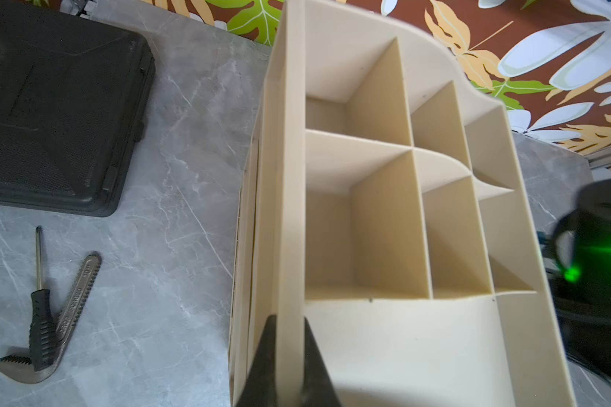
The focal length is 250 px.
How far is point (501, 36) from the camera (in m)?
0.415
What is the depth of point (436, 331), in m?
0.147
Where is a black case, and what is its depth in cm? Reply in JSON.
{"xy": [40, 127], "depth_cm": 27.0}
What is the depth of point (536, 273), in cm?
15.1
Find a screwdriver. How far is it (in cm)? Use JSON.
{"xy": [42, 329], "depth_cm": 25.6}
